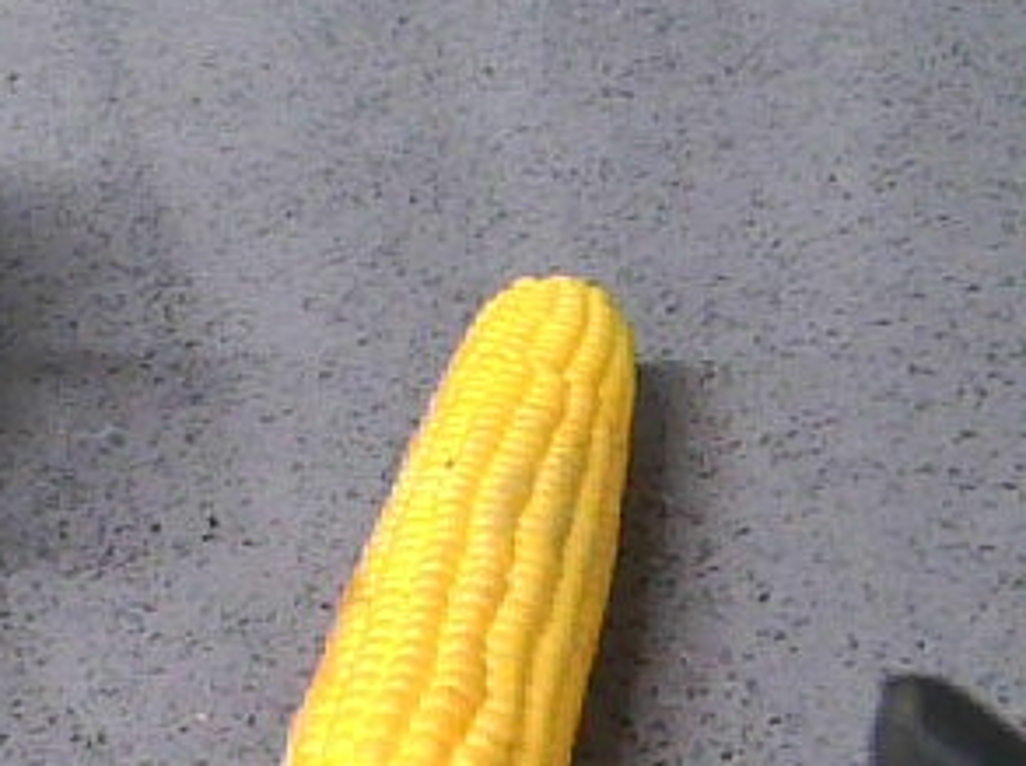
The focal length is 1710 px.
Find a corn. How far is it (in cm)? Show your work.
Pixel: (474, 592)
Opposite edges: (352, 579), (600, 641)
Apparent size = √((600 - 352)² + (641 - 579)²) = 256 px
True size ≈ 4.9 cm
Depth = focal length · true size / apparent size = 1710 · 4.9 / 256 = 32.7 cm
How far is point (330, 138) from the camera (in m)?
0.527
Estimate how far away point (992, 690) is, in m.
0.331
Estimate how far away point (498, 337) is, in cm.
37.1
